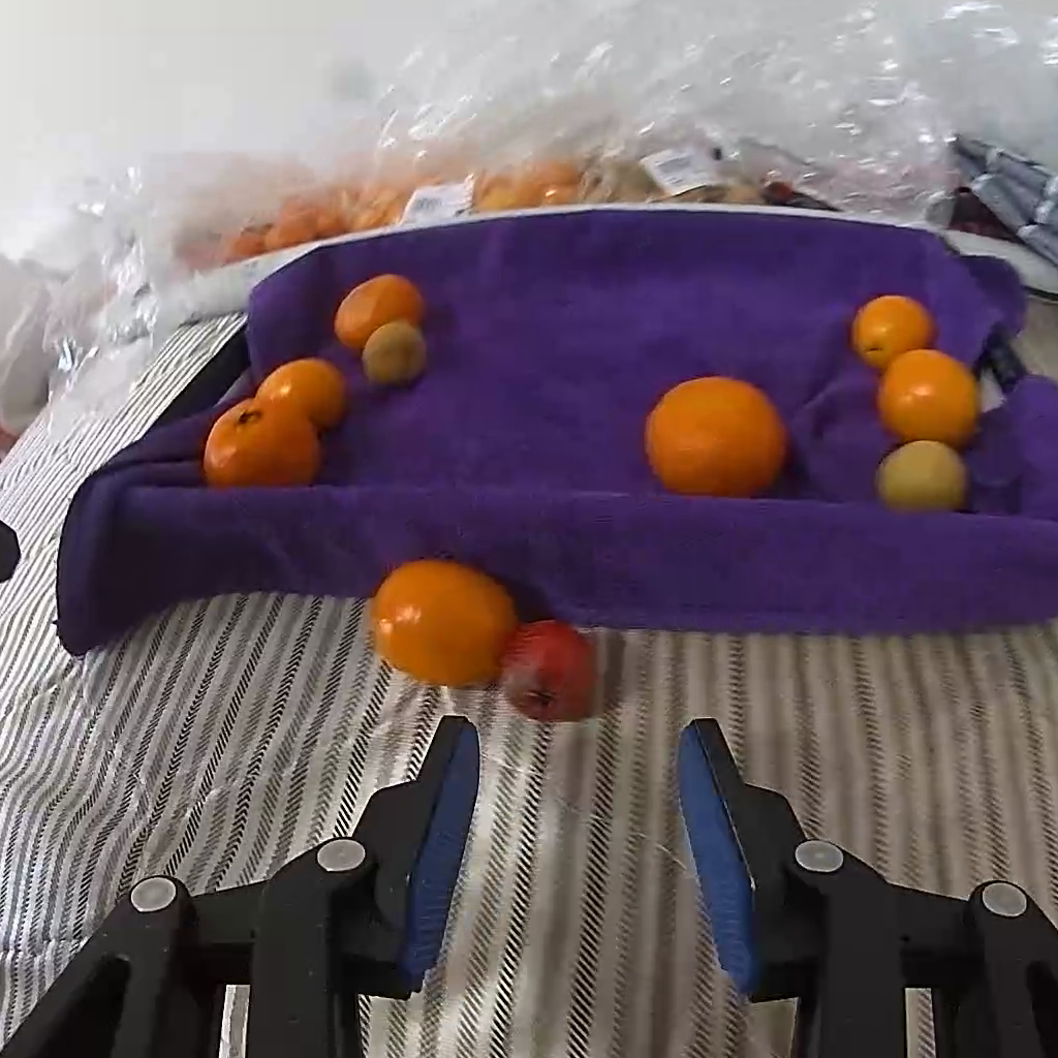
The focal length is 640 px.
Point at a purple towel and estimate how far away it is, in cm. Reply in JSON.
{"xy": [508, 464], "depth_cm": 20.6}
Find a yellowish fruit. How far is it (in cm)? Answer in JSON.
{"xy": [922, 478], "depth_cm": 15.5}
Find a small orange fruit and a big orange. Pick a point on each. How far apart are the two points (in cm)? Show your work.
Small orange fruit: pixel (715, 436), depth ≈ 16.8 cm
Big orange: pixel (927, 394), depth ≈ 16.8 cm
Difference across the image ≈ 7.2 cm
Depth difference = 16.8 - 16.8 = 0.0 cm
Straight-line distance = √(difference across the image² + depth difference²) = √(7.2² + 0.0²) = 7.2 cm
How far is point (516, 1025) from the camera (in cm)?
10.7
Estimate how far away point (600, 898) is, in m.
0.12
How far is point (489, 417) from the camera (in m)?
0.22
